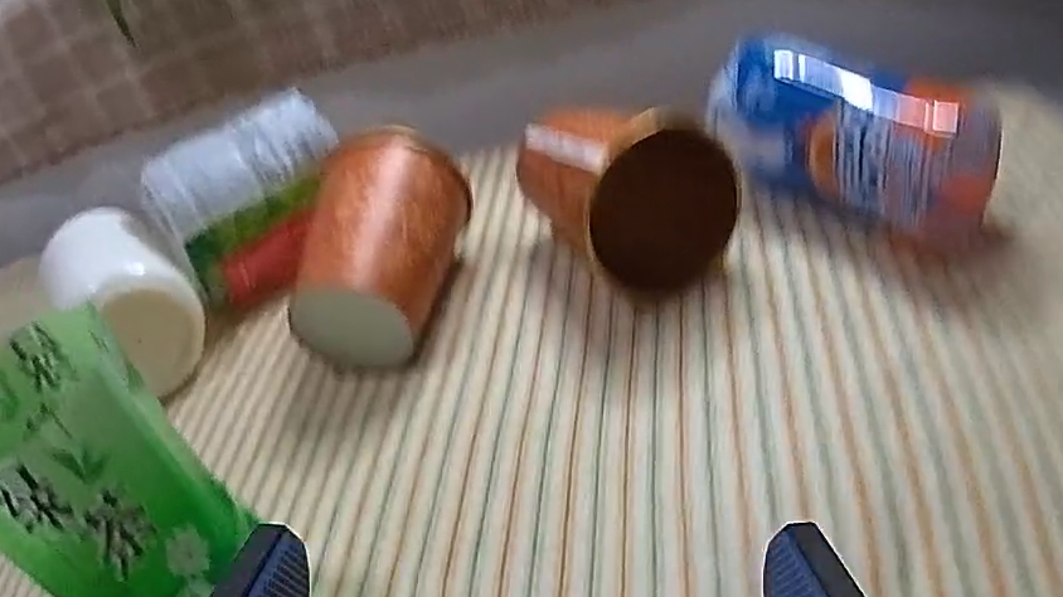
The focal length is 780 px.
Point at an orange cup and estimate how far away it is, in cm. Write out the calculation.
Location: (394, 200)
Opposite edges: (336, 364), (416, 135)
Size in pixels = √((416 - 336)² + (364 - 135)²) = 243 px
True size ≈ 10.3 cm
Depth = focal length · true size / size in pixels = 780 · 10.3 / 243 = 33.1 cm
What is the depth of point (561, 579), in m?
0.220
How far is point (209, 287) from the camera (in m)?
0.346
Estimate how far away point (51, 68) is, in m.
0.454
